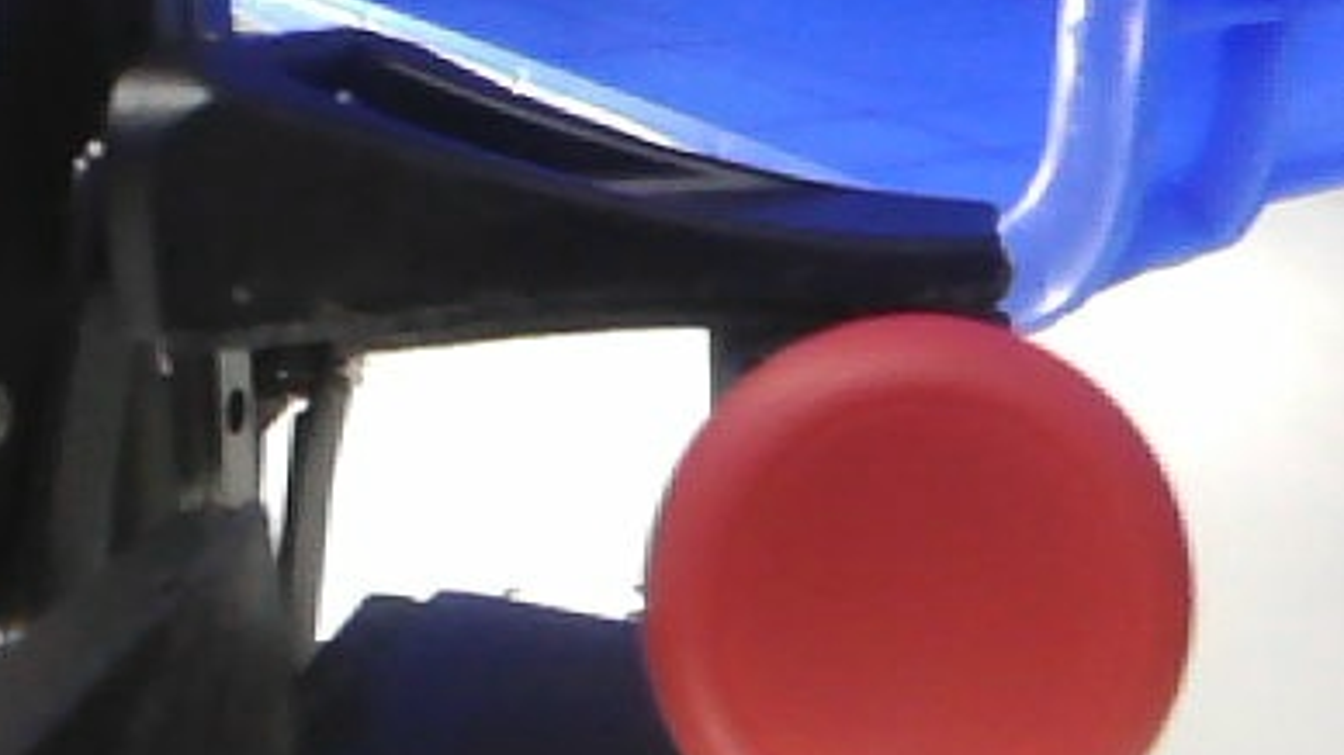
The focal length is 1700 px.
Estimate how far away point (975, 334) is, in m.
0.121
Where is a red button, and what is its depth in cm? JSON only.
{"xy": [919, 576], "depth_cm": 11.7}
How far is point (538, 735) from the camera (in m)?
0.157
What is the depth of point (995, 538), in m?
0.117
